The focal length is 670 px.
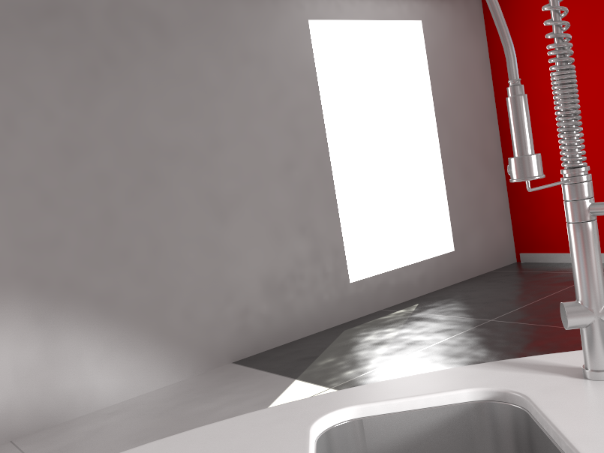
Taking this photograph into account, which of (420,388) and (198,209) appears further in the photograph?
(198,209)

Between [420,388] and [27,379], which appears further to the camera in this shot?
[27,379]

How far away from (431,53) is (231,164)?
2390 millimetres

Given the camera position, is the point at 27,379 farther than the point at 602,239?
No

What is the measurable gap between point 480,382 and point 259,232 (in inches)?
153

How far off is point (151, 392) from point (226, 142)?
1.78 meters

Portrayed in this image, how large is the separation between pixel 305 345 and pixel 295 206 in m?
1.05

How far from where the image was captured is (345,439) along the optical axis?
40.3 inches

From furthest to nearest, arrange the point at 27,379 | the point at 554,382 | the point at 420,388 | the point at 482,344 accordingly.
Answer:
the point at 482,344 > the point at 27,379 > the point at 420,388 > the point at 554,382

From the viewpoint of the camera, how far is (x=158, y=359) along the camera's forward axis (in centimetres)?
436

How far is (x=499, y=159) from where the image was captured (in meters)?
6.59

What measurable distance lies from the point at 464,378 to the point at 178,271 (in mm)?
3565

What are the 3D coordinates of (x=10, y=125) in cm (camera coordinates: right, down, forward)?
(-169, -58, 385)

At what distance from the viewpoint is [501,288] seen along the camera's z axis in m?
5.64

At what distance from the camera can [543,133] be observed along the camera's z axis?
622cm

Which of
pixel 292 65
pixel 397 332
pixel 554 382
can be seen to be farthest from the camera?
pixel 292 65

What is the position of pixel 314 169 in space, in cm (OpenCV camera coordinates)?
(9, -45, 519)

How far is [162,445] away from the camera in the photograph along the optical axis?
3.26 ft

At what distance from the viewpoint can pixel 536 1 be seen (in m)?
6.05

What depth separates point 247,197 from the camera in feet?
15.8

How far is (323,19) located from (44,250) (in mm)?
2809

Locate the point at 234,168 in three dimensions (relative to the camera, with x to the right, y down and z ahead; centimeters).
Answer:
(-48, -41, 475)

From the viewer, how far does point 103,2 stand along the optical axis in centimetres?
422
